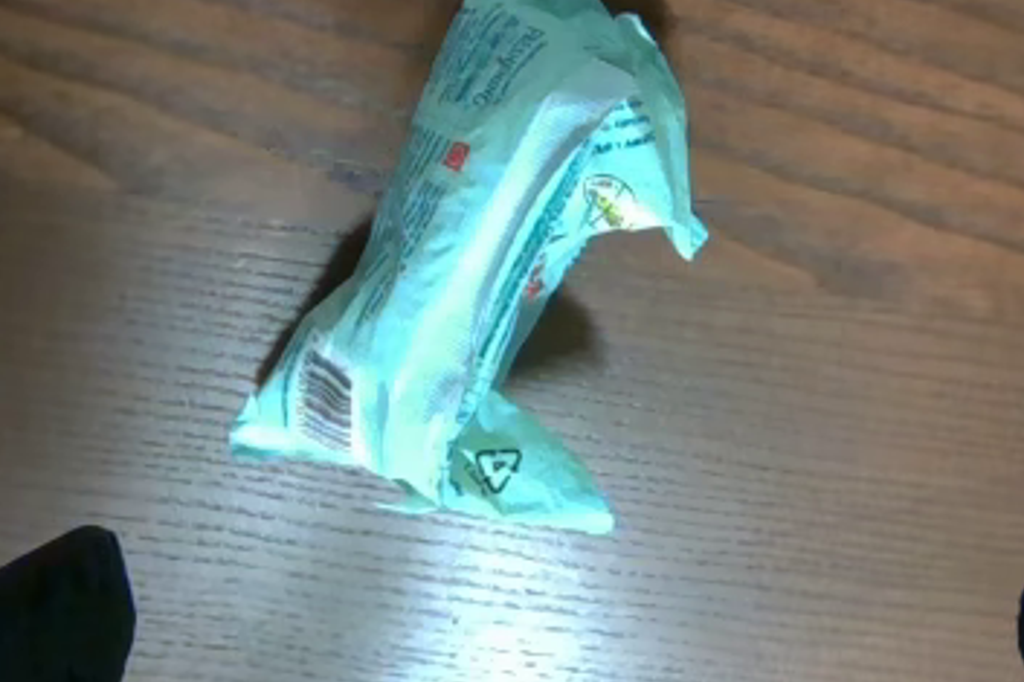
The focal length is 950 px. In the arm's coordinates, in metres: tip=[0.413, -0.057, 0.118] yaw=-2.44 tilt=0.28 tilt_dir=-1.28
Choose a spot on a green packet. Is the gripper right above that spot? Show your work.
Green packet: at (491, 239)
Spot straight below the gripper: (515, 350)
Error right in the picture ≈ -0.005 m
Error up in the picture ≈ 0.021 m
Picture right, in the arm's axes = (cos(yaw), sin(yaw)) = (cos(-2.44), sin(-2.44)) = (-0.764, -0.645)
Picture up, in the arm's axes = (-sin(yaw), cos(yaw)) = (0.645, -0.764)
Move = error right * picture right + error up * picture up = -0.005 * (-0.764, -0.645) + 0.021 * (0.645, -0.764) = (0.017, -0.013) m
Goal = tip + move = (0.413, -0.057) + (0.017, -0.013) = (0.430, -0.070) m
Length of the move = sqrt(0.017^2 + (-0.013)^2) = 0.021 m
Lined up (within 0.02 m)? 0.021 >= 0.02, so no
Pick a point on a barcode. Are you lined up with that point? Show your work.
Barcode: at (326, 399)
Spot straight below the gripper: (515, 350)
Error right in the picture ≈ -0.037 m
Error up in the picture ≈ -0.012 m
Picture right, in the arm's axes = (cos(yaw), sin(yaw)) = (cos(-2.44), sin(-2.44)) = (-0.764, -0.645)
Picture up, in the arm's axes = (-sin(yaw), cos(yaw)) = (0.645, -0.764)
Move = error right * picture right + error up * picture up = -0.037 * (-0.764, -0.645) + (-0.012) * (0.645, -0.764) = (0.021, 0.033) m
Goal = tip + move = (0.413, -0.057) + (0.021, 0.033) = (0.434, -0.024) m
Length of the move = sqrt(0.021^2 + 0.033^2) = 0.039 m
Lined up (within 0.02 m)? 0.039 >= 0.02, so no
